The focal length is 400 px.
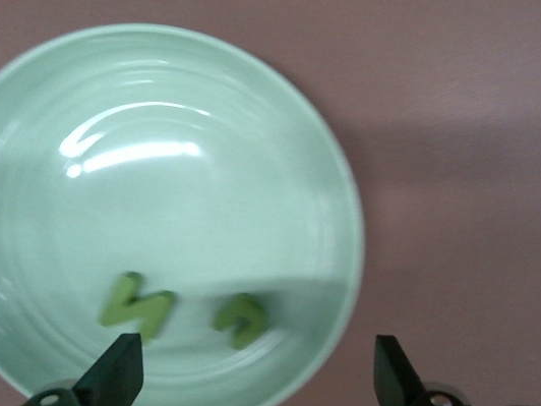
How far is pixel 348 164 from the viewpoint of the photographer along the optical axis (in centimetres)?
20.4

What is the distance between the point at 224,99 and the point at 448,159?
120 millimetres

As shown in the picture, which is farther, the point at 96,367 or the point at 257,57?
the point at 257,57

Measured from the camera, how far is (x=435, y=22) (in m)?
0.193

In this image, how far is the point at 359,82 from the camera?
0.198 metres

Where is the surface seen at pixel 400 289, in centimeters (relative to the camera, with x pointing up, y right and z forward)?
(-4.8, 7.2, 21.5)

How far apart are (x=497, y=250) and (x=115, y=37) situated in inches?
8.62

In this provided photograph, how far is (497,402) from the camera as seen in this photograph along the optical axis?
226 millimetres

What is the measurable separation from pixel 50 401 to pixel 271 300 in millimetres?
123

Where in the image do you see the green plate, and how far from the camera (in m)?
[290,142], 0.191 m

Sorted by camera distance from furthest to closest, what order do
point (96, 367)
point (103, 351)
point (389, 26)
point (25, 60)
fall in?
point (103, 351) → point (389, 26) → point (25, 60) → point (96, 367)

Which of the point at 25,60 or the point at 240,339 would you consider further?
the point at 240,339

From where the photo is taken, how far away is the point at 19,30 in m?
0.198

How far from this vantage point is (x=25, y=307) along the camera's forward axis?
210 mm

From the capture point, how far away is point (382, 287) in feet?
0.706

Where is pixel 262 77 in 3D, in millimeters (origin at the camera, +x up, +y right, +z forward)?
(55, -3, 174)

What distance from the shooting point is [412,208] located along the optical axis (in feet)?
0.682

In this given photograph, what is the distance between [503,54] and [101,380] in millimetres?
225
